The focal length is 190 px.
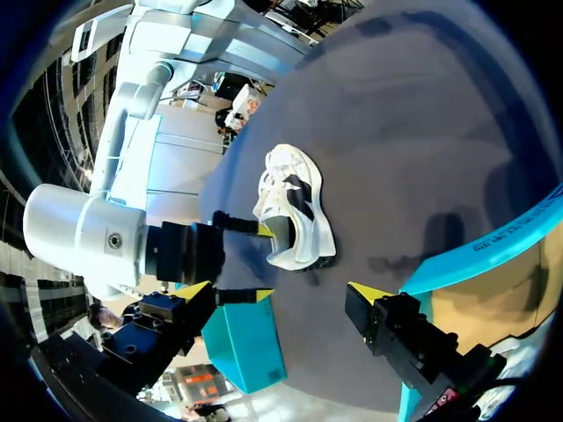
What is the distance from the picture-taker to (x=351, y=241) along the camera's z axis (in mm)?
316

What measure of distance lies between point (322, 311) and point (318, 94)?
51.1cm

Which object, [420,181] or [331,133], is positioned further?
[331,133]

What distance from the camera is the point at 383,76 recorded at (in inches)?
9.82

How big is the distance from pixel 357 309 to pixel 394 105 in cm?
33.8

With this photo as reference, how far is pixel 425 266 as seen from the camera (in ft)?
0.558

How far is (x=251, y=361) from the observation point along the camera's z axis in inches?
14.78

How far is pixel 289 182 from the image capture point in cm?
35.8

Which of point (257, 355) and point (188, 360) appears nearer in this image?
point (257, 355)

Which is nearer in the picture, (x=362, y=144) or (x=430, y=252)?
(x=430, y=252)

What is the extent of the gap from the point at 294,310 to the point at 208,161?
2.633 metres

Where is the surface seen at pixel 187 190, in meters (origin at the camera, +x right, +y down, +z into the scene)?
(-1.225, -0.334, 2.255)

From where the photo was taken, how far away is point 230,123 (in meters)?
2.476

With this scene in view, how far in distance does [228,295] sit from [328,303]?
0.687 ft

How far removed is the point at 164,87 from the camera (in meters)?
0.453

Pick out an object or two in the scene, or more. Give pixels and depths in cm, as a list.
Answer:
- shoe (295,221): 31.7 cm

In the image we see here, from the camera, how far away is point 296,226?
0.317 meters

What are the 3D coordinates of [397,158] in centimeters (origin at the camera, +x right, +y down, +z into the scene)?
(19.2, -9.3, 25.1)
